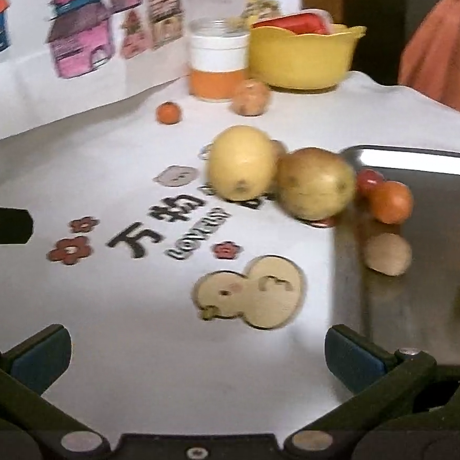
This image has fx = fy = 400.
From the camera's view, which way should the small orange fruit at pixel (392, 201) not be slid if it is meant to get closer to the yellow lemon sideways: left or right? right
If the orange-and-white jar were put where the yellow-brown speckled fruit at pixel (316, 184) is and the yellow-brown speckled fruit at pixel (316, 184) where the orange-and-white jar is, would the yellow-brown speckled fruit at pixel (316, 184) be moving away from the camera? yes
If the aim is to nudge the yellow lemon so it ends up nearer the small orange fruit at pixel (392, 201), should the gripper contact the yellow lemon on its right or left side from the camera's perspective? left
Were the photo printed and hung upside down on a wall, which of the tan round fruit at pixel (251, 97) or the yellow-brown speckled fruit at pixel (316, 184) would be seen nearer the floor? the tan round fruit
